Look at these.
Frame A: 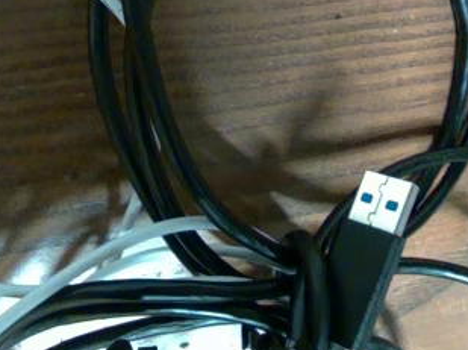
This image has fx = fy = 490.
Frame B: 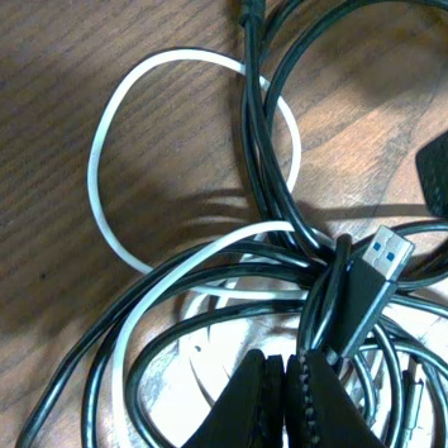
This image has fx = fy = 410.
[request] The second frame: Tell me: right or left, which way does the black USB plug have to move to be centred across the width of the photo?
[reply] left
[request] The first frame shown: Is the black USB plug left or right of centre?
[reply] right
